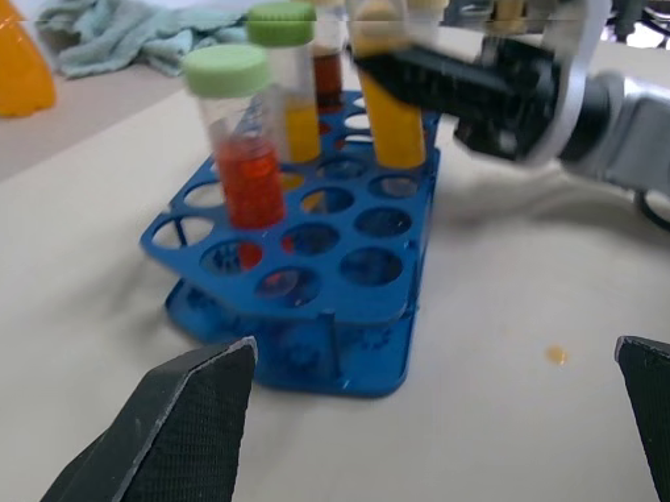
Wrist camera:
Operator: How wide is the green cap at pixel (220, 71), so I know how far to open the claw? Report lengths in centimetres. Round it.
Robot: 3 cm
